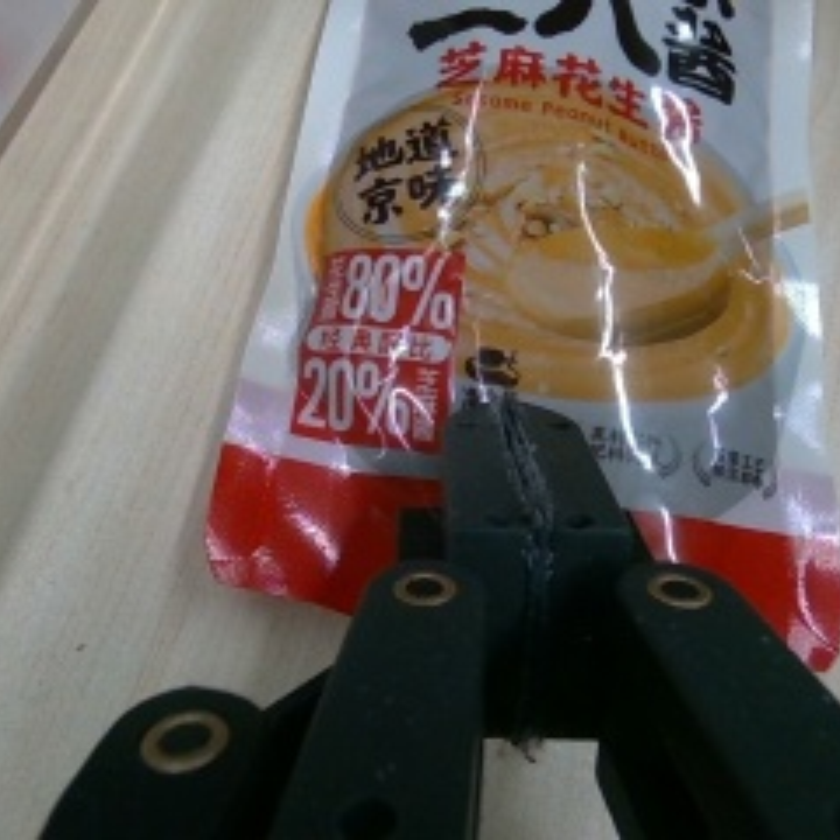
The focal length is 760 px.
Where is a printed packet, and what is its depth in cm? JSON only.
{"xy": [547, 236], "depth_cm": 11.3}
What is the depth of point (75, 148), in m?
0.129
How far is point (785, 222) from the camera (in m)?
0.131
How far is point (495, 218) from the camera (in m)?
0.113
